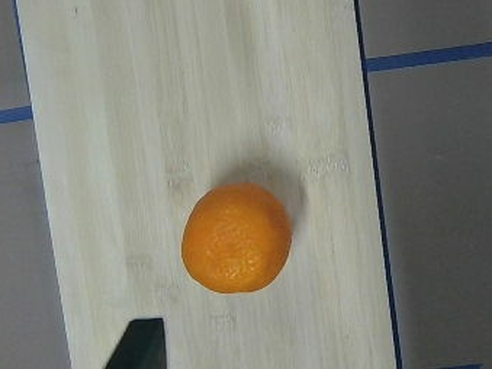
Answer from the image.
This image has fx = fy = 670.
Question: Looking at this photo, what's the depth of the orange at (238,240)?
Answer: Approximately 41.9cm.

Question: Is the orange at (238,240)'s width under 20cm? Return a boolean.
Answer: true

